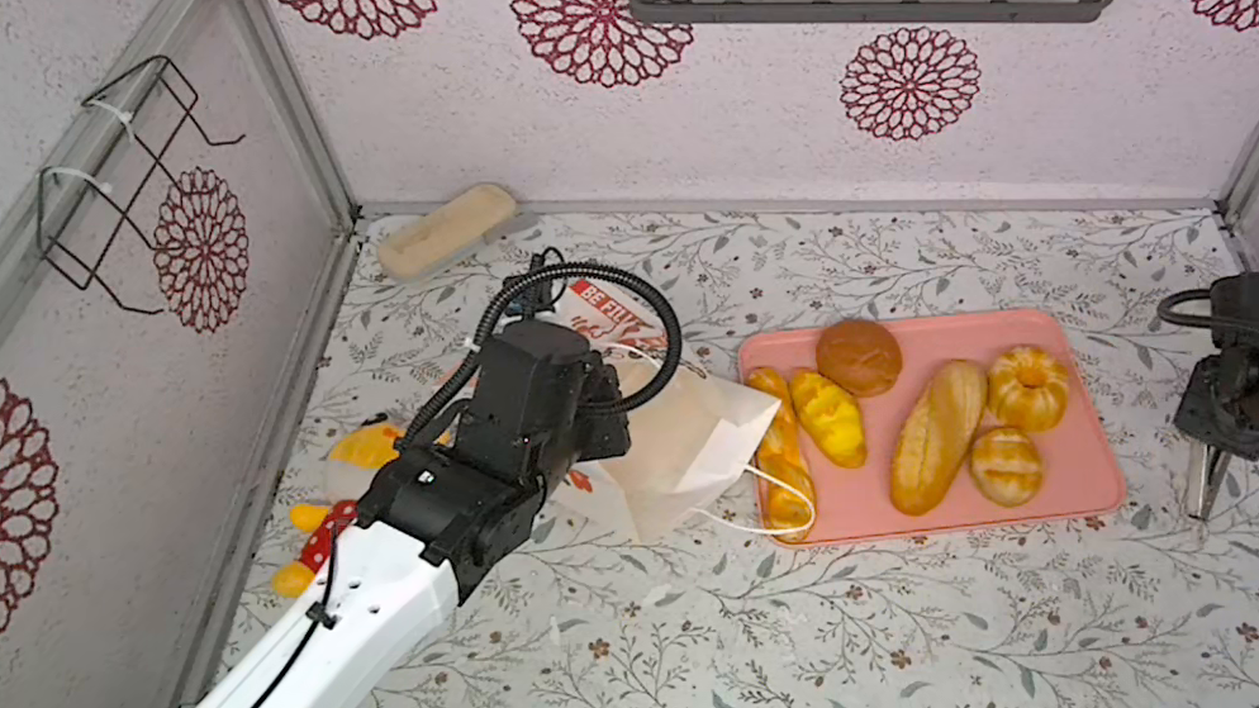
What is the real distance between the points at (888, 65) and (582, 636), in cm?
72.2
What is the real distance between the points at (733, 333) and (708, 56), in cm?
32.9
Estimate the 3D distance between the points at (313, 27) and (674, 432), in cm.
61.8
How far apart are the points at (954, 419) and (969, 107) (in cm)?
41.8
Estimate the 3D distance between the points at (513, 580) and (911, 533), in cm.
39.8
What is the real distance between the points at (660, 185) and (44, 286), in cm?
70.4
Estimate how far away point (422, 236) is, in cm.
115.8
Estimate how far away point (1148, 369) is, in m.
1.086
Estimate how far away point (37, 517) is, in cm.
75.0
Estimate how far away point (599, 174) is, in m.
1.246
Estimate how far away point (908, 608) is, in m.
0.905
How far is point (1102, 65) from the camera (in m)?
1.127
